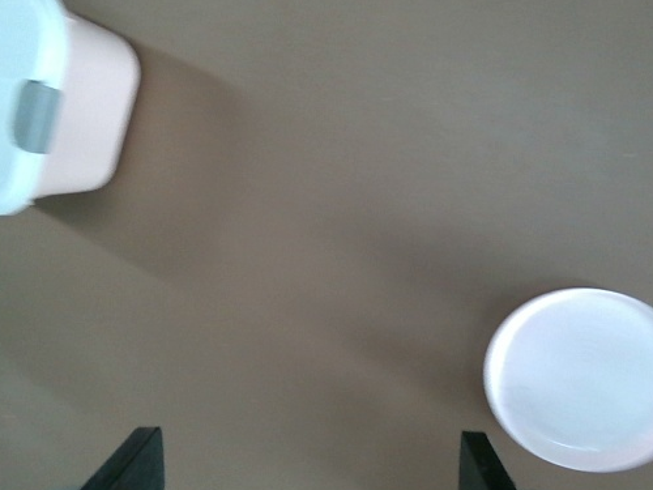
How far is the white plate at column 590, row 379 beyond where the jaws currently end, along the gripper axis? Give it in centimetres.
32.5 centimetres
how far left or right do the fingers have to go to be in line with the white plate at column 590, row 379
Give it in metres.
Right by 0.255 metres
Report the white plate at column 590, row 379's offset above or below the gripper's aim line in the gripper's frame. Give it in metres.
Down by 0.100 metres
